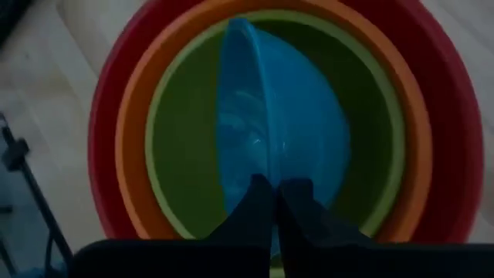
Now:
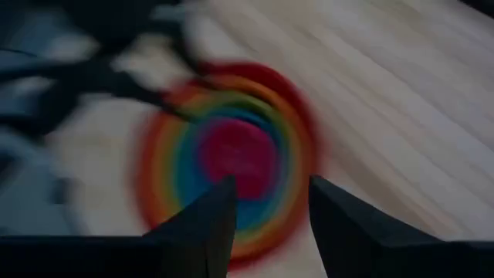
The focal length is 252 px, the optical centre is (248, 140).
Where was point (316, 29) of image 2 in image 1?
out of view
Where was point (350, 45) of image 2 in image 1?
out of view
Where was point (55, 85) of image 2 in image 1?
moved
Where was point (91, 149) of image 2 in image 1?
[49, 99]
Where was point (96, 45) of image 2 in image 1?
moved
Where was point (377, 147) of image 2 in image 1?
out of view
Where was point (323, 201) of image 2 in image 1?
on the gripper
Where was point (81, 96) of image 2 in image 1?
moved
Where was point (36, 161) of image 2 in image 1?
out of view
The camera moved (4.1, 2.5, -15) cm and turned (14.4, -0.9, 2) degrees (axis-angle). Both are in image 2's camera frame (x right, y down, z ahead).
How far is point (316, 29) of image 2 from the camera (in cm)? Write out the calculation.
In image 1: out of view, so can't triangulate
Depth by eye: about 40.8 cm
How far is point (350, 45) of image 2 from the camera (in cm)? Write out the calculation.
In image 1: out of view, so can't triangulate
Depth by eye: about 38.3 cm
